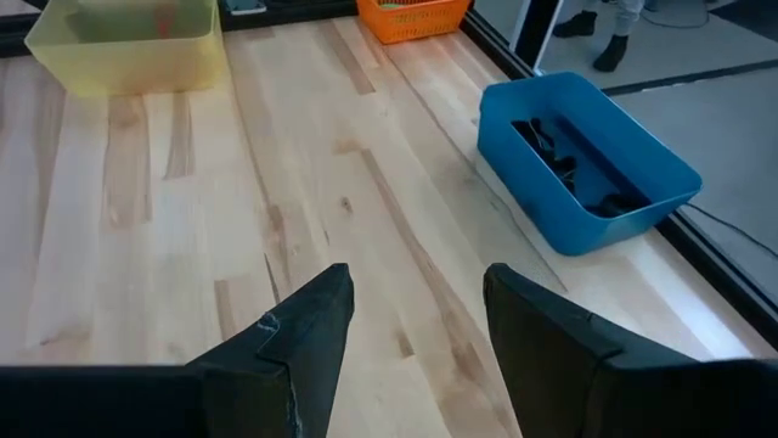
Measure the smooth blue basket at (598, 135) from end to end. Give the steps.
Actual size ≈ 18.9 cm
Edges: (524, 81), (641, 231)
Size in pixels = √((641 - 524)² + (231 - 81)²) = 190 px
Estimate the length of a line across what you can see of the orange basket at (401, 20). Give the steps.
Actual size ≈ 13.9 cm
Edges: (366, 21), (460, 21)
Size in pixels = 460 - 366 = 94 px
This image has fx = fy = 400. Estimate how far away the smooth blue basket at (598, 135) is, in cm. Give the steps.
Depth = focal length × actual size / size in pixels = 400 × 18.9 / 190 = 39.8 cm
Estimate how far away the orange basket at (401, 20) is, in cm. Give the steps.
Depth = focal length × actual size / size in pixels = 400 × 13.9 / 94 = 59.1 cm
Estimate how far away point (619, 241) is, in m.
0.364
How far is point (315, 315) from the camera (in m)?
0.073
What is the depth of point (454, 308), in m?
0.318
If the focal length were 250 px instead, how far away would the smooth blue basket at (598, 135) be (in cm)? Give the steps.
Depth = focal length × actual size / size in pixels = 250 × 18.9 / 190 = 24.9 cm
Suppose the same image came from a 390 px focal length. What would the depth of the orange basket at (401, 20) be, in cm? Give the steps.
Depth = focal length × actual size / size in pixels = 390 × 13.9 / 94 = 57.7 cm
